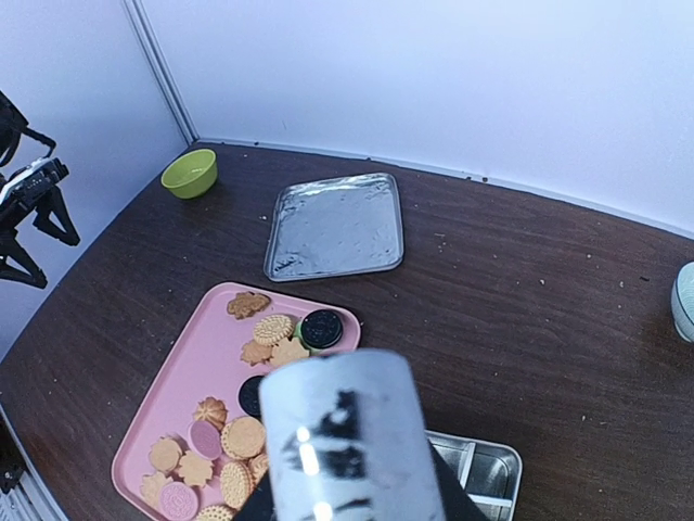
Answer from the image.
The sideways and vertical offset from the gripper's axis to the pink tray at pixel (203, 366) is 0.18 meters left and 0.19 meters down.
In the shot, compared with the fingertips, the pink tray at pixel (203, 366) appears higher.
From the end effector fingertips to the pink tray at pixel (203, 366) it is 0.37 meters.
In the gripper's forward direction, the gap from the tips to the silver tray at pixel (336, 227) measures 0.43 meters.
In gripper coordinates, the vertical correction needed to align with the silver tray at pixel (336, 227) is 0.08 meters down.
